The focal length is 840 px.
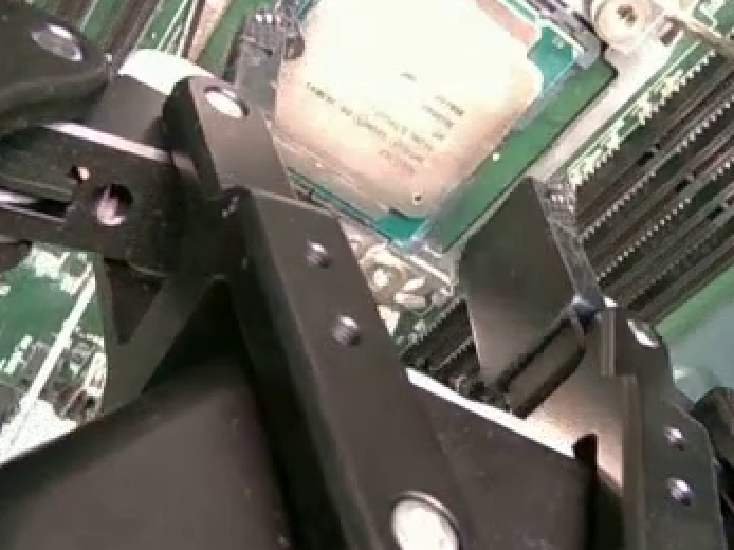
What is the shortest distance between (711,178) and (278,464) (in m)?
0.129

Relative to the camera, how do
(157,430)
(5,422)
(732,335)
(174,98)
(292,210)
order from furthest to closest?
1. (5,422)
2. (732,335)
3. (174,98)
4. (292,210)
5. (157,430)

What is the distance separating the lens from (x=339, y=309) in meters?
0.085

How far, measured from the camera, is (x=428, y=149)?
162 mm

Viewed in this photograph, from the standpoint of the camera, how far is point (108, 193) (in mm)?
109

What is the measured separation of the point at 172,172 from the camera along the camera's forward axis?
0.358 ft

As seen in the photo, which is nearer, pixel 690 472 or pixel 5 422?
pixel 690 472

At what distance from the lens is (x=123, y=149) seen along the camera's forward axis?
0.105 metres

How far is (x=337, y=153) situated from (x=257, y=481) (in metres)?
0.101

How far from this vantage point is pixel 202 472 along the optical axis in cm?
6.9

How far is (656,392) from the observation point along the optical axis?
113mm

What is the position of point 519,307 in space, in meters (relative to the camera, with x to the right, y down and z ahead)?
(0.026, 0.006, 0.143)

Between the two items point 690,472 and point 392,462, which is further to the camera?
point 690,472

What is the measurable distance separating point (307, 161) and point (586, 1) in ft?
0.191

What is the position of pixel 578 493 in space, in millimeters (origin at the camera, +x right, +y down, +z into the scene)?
(24, 24, 93)

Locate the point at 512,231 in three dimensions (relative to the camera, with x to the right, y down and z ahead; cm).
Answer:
(2.6, -0.8, 15.4)

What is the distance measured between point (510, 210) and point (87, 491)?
111 millimetres

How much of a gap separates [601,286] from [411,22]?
0.243ft

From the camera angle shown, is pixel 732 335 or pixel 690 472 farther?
pixel 732 335

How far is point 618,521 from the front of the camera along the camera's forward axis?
8.6 centimetres

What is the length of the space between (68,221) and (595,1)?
0.095 meters

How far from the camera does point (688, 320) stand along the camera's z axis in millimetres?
191

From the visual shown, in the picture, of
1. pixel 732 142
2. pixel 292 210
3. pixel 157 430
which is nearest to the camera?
pixel 157 430
